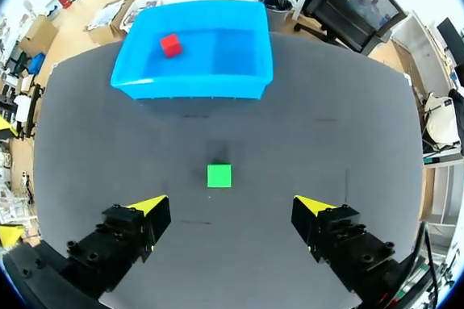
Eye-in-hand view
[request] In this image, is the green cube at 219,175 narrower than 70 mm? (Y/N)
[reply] Y.
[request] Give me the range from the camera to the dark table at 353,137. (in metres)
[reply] 0.26 m.
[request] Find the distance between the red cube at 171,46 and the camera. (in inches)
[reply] 9 in.
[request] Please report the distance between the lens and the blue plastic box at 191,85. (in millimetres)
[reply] 210 mm.
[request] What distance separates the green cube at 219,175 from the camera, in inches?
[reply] 8 in.
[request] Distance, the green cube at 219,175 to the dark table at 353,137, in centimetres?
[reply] 24 cm.
